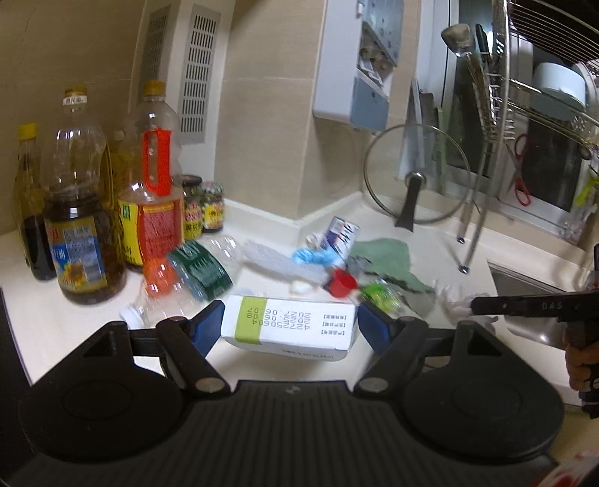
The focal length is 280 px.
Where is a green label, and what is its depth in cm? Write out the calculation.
Location: (248, 327)
Edge pixels: (237, 317), (262, 321)
Apparent size = sqrt((262 - 237)^2 + (321 - 317)^2) = 25 px
Real size ≈ 1.3 cm
Distance from the camera = focal length * real size / apparent size = 280 * 1.3 / 25 = 14.6 cm
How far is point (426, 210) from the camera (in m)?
0.848
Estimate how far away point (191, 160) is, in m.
0.556
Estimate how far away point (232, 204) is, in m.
0.606
